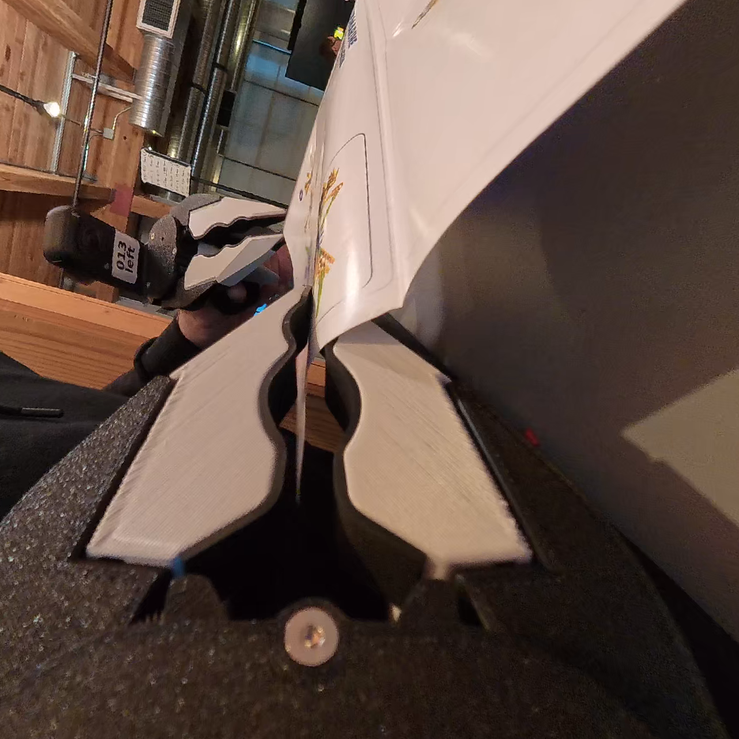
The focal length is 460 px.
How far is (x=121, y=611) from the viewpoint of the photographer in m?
0.056

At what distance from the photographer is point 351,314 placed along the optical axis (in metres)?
0.106

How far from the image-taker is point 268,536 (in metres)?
0.074

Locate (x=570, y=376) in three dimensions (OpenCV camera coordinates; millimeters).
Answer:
(67, 1, 168)

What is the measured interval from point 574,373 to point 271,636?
14.1 centimetres

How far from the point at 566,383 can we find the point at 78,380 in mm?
807

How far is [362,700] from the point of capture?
49 millimetres

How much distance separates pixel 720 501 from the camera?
11.3 centimetres

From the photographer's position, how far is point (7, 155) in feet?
11.114

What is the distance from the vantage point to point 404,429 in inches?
3.38

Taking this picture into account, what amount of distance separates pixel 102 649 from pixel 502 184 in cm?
26.9

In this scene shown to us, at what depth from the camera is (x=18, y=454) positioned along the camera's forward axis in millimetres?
244

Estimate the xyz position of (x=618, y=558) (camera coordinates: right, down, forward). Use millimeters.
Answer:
(33, 25, 70)

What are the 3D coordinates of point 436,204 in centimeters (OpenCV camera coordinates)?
(1.3, -3.3, 9.2)

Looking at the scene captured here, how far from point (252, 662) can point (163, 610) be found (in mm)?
16

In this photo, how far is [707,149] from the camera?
137mm

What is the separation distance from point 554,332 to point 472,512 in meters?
0.126
